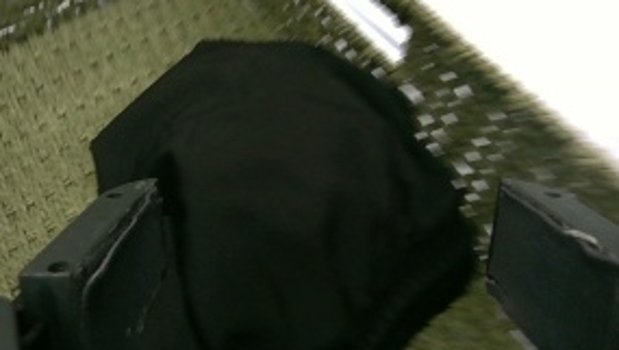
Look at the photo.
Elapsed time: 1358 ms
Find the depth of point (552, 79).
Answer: That's 314 mm.
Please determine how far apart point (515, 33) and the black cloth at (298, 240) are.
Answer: Around 248 mm.
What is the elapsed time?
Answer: The elapsed time is 1358 ms.
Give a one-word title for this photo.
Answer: Grasping
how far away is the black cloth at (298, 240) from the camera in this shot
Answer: Depth: 178 mm.
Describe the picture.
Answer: A blurry close-up shows a crumpled piece of black fabric between two dark gripper jaws, on a woven greenish-tan surface with a pale-flecked border.
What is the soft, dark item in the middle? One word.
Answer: Cloth
